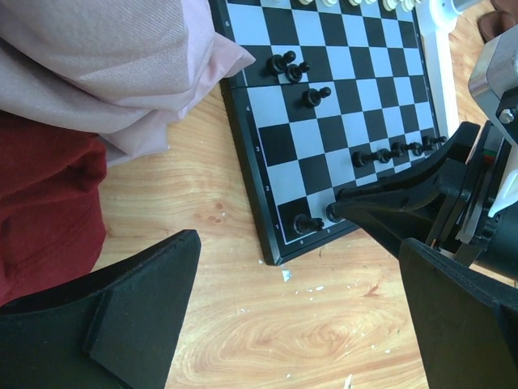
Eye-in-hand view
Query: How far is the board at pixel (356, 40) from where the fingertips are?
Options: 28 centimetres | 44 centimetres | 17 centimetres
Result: 28 centimetres
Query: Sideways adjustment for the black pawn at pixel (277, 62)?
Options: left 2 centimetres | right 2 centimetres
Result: left 2 centimetres
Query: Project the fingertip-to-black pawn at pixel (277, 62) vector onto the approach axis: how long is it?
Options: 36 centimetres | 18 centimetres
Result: 18 centimetres
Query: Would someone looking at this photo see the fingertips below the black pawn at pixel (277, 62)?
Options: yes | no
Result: yes
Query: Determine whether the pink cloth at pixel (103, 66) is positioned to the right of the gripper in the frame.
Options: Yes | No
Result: No
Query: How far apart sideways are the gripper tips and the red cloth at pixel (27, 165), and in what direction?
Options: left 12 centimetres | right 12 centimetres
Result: left 12 centimetres
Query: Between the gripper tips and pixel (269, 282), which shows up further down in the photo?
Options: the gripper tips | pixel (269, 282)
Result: pixel (269, 282)
